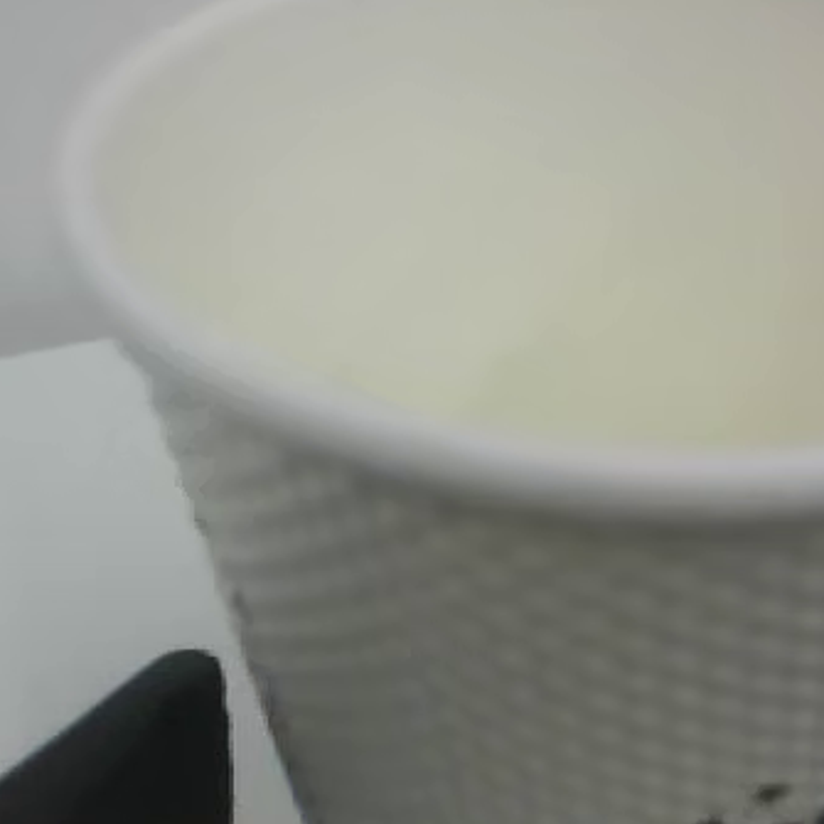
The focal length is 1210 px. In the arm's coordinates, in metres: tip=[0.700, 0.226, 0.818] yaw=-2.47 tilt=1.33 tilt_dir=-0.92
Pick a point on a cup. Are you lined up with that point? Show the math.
Cup: pixel (643, 338)
Where the gripper would land if it went straight down: below the picture
Error right in the picture ≈ 0.006 m
Error up in the picture ≈ 0.049 m
Picture right, in the arm's axes = (cos(yaw), sin(yaw)) = (cos(-2.47), sin(-2.47)) = (-0.783, -0.622)
Picture up, in the arm's axes = (-sin(yaw), cos(yaw)) = (0.622, -0.783)
Move = error right × picture right + error up × picture up = 0.006 × (-0.783, -0.622) + 0.049 × (0.622, -0.783) = (0.026, -0.042) m
Target = tip + move = (0.700, 0.226) + (0.026, -0.042) = (0.726, 0.184) m
Length of the move = √(0.026² + (-0.042)²) = 0.049 m
Lined up (within 0.02 m)? 0.049 ≥ 0.02, so no
